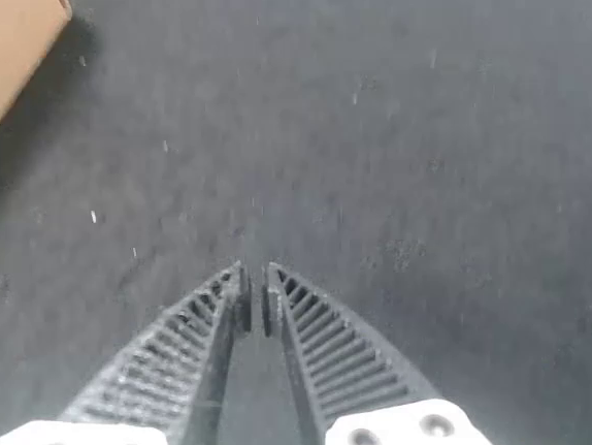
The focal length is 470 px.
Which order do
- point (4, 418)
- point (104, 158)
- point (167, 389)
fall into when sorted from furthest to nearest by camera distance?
1. point (104, 158)
2. point (4, 418)
3. point (167, 389)

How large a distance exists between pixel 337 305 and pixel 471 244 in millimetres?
97

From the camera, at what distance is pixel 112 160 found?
0.211m

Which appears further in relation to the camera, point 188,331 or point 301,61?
point 301,61

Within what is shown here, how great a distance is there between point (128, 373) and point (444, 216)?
0.143 metres

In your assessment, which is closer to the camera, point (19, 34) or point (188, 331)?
point (188, 331)

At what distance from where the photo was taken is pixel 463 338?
0.175 metres

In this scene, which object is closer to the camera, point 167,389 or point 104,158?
point 167,389

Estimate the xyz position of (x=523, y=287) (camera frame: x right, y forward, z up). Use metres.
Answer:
(0.087, 0.182, -0.025)

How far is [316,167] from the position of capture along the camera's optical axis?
206 mm

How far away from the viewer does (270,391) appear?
170mm

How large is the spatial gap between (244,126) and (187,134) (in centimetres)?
2.7

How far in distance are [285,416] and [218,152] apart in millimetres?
114

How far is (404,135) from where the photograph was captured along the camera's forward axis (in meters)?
0.211

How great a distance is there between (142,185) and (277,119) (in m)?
0.068

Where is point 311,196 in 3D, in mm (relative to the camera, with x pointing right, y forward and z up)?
(7, 200, 11)

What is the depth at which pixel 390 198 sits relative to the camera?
199 millimetres

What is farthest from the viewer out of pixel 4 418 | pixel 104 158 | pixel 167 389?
pixel 104 158

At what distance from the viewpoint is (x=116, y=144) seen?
0.215 meters

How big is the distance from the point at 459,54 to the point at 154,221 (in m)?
0.165

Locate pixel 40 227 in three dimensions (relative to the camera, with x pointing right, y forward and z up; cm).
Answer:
(-10.9, 19.8, -0.2)

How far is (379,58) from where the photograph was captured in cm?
23.0

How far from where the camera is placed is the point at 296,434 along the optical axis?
0.165m
